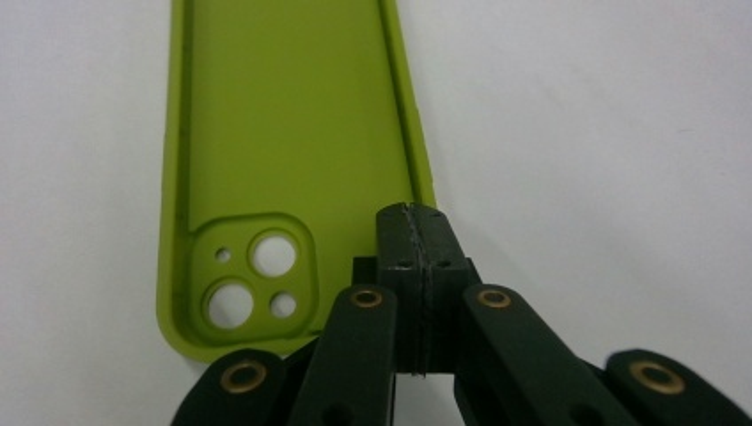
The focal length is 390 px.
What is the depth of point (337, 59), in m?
0.139
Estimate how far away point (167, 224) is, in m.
0.111
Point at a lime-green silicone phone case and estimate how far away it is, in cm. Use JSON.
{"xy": [297, 149], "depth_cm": 12.7}
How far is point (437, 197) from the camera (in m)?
0.126
